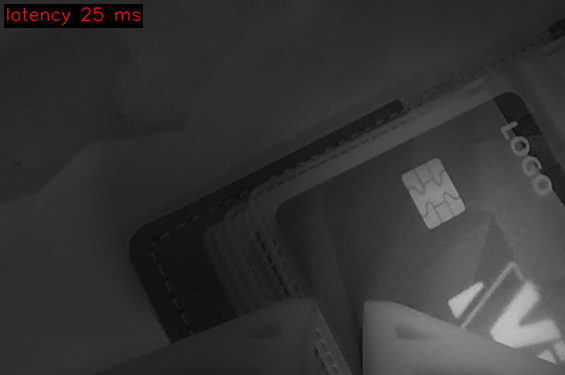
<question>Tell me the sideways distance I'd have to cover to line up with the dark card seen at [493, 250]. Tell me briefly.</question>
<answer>0.028 metres right or so.</answer>
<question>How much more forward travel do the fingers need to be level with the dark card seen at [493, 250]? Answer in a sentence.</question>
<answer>I'd say 0.015 metres.</answer>
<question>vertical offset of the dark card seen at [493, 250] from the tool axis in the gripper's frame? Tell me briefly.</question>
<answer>A correction of 0.004 metres up.</answer>
